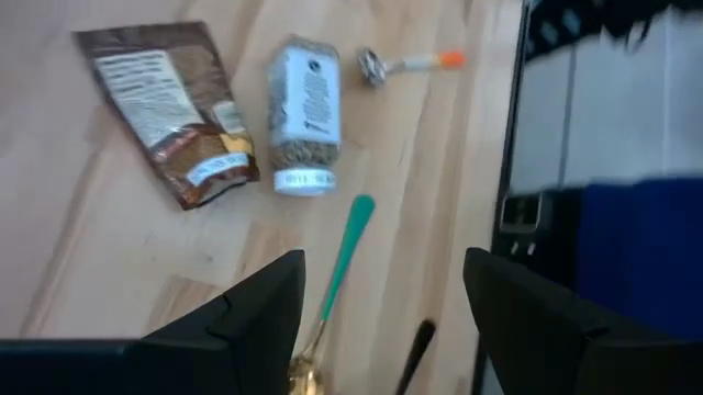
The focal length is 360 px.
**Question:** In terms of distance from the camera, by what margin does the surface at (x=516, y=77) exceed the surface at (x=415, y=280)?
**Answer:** 12.9 cm

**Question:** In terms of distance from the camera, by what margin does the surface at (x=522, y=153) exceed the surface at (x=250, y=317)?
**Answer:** 41.4 cm

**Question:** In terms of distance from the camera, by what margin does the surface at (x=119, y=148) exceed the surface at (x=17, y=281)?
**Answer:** 3.0 cm

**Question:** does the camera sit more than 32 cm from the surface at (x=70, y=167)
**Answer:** No

